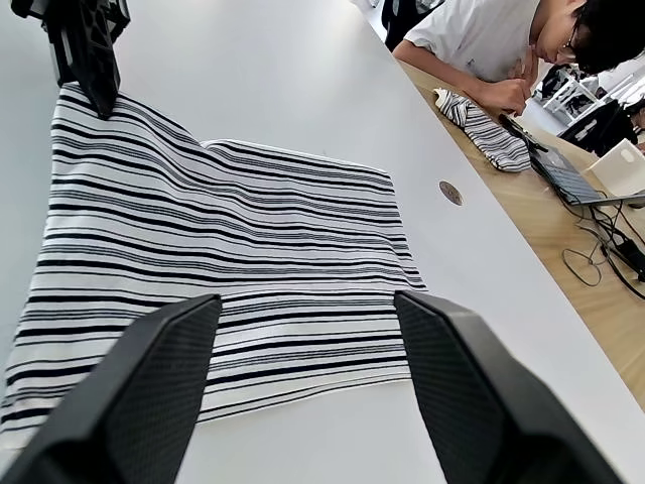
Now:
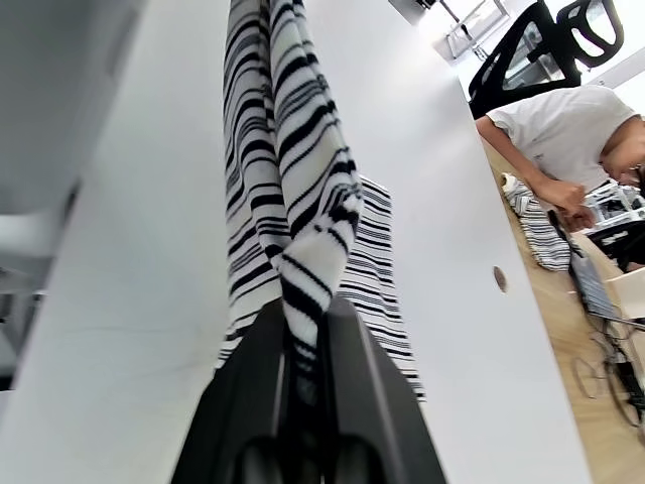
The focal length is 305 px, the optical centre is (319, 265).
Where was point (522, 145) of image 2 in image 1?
[449, 57]
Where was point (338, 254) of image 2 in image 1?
moved
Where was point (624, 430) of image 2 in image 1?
[640, 308]
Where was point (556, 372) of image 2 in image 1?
[543, 270]
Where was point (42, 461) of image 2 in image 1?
out of view
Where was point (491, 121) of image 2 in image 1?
[410, 43]
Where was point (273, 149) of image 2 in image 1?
moved
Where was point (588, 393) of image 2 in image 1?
[586, 282]
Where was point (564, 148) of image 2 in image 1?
[493, 46]
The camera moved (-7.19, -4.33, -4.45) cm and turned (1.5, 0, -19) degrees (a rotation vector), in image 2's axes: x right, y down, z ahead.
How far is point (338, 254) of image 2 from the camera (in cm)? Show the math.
Same point in image 1: it moved, so can't triangulate
Depth by eye ≈ 7.5 cm
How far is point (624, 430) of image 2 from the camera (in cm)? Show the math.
Same point in image 1: (640, 308)
Lens distortion: too large to triangulate
Depth by eye ≈ 54.1 cm
